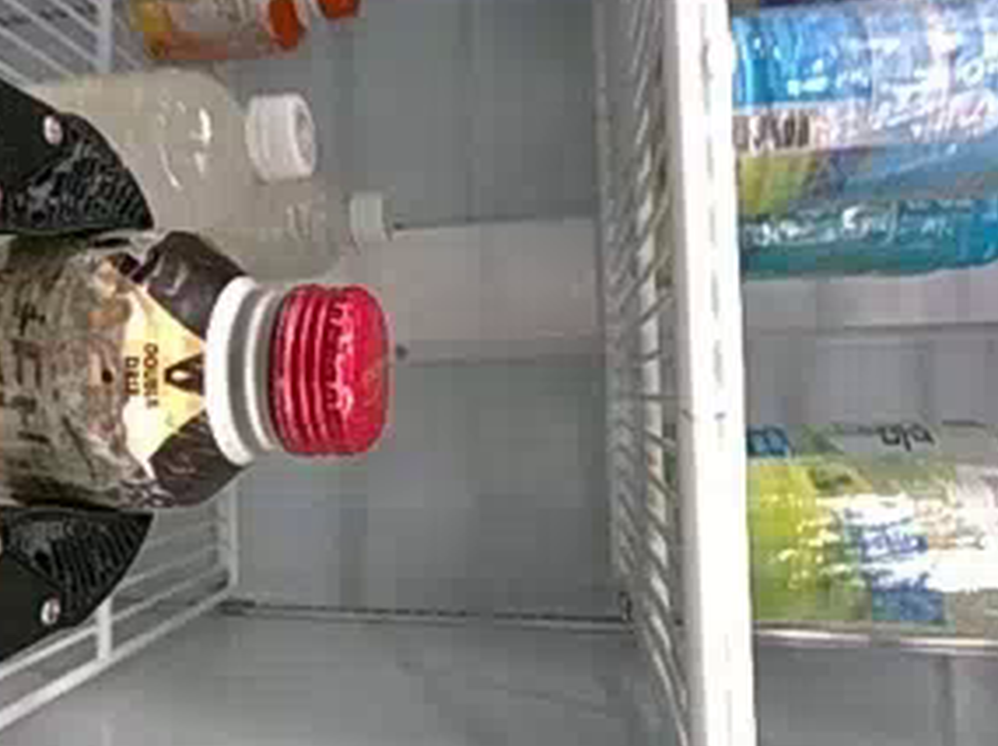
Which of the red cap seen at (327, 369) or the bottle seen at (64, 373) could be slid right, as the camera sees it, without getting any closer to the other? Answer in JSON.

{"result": "the red cap"}

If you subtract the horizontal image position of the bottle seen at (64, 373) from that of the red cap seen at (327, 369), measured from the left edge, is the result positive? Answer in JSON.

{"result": "yes"}

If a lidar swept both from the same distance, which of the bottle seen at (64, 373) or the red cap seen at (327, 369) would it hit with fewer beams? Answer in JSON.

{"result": "the red cap"}

